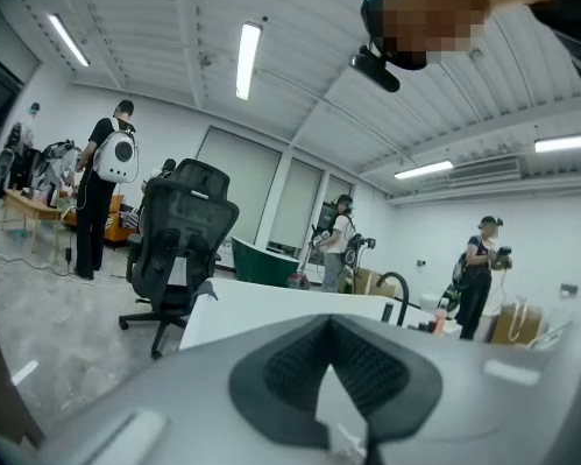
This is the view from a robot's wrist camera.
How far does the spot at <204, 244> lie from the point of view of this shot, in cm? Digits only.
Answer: 101.3
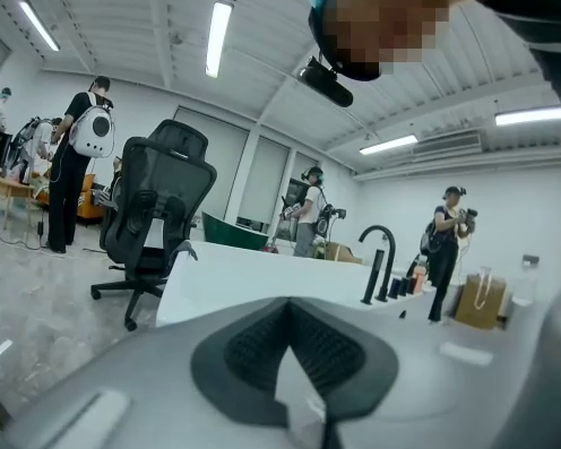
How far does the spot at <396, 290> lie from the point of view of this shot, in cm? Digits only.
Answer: 59.0
